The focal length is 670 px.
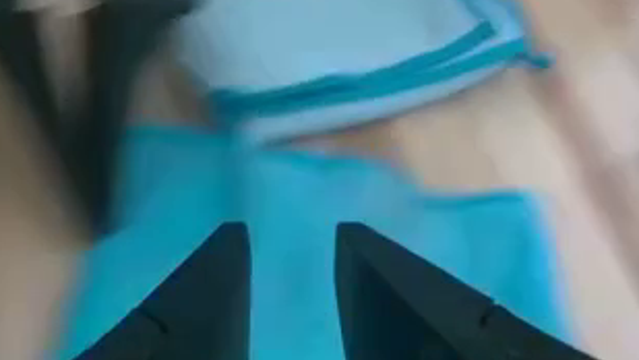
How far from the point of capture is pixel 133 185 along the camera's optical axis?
22.4 cm

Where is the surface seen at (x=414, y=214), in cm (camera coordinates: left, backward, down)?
(-3.6, -27.6, 1.3)

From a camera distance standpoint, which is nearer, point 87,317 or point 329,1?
point 87,317

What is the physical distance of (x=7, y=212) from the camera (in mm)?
199

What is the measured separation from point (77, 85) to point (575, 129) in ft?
0.84

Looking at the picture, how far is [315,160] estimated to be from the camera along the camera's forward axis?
0.27m

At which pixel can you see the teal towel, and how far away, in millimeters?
(288, 197), 250 millimeters

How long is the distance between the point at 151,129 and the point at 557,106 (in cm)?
21.9

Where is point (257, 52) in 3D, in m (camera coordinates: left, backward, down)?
(0.026, -0.269, -0.052)

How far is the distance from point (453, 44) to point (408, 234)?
100mm

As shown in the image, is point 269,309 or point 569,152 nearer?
point 269,309

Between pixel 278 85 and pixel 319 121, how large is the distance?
0.071ft

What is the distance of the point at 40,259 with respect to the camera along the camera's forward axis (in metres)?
0.20

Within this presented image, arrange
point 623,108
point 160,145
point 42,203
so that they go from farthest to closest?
point 623,108 → point 160,145 → point 42,203

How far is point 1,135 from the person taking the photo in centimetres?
21.0

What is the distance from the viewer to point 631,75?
410 mm

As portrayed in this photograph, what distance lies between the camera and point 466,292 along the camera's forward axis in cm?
8.3

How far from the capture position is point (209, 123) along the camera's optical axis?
253mm
